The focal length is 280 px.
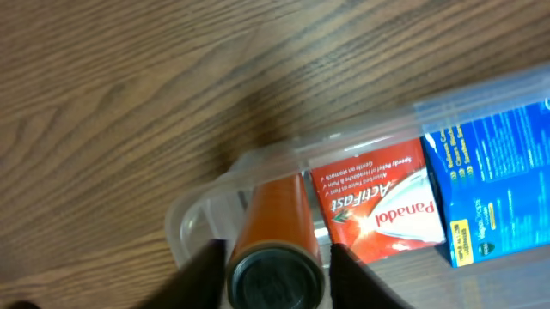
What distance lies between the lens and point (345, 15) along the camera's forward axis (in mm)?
185

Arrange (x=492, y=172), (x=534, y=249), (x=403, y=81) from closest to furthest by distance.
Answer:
(x=492, y=172), (x=403, y=81), (x=534, y=249)

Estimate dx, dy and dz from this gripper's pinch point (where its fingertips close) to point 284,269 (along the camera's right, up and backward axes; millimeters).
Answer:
(3, 2, 17)

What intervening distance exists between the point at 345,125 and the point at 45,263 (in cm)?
28.1

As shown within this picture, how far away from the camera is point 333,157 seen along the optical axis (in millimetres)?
174

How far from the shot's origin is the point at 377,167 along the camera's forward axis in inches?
6.85

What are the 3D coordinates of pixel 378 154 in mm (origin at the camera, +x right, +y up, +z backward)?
(63, 0, -173)

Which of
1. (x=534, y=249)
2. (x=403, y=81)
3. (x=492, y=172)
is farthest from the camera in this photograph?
(x=534, y=249)

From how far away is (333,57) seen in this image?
0.191 meters

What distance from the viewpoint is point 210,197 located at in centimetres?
21.4

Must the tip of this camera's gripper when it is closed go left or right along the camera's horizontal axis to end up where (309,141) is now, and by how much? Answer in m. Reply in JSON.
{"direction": "right", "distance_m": 0.026}

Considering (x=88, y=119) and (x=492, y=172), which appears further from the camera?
(x=88, y=119)

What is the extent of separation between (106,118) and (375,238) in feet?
0.693

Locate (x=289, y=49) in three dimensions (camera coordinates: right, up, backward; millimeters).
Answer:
(9, 73, -191)

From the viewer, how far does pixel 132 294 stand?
0.810 feet

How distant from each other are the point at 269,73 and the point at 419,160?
0.374 ft

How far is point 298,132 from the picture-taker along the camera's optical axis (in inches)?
8.07

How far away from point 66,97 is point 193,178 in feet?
0.365

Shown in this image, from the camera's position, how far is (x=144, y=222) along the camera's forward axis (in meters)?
0.229

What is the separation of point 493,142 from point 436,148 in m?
0.033

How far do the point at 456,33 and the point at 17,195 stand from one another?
355 millimetres

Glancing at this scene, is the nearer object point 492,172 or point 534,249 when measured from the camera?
point 492,172

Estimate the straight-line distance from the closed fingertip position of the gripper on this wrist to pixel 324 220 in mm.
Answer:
96

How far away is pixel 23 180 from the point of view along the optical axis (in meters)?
0.224

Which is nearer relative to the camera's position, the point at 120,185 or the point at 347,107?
the point at 347,107

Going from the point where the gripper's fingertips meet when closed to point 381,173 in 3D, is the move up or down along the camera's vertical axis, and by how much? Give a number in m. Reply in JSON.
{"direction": "up", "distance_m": 0.022}

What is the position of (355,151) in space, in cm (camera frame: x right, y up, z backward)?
(4.9, 0.2, -17.3)
